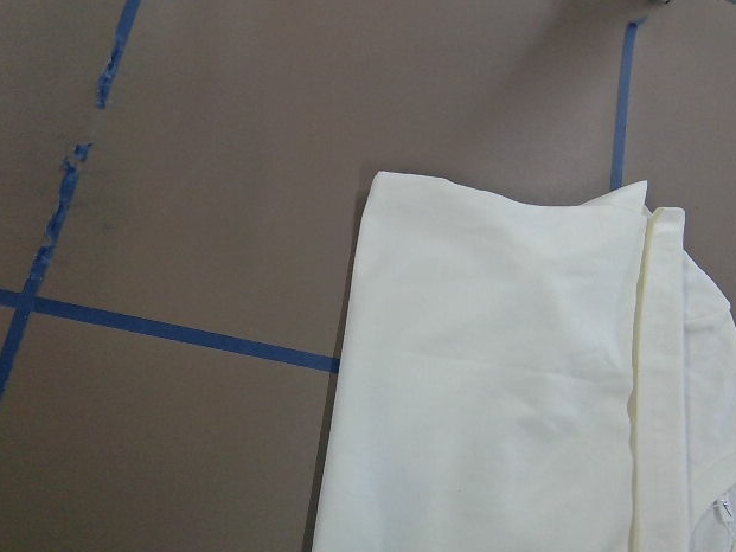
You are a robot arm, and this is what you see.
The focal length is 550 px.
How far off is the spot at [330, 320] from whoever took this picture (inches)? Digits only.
15.1

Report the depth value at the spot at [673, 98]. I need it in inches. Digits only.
18.6

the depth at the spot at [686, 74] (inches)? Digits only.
19.0

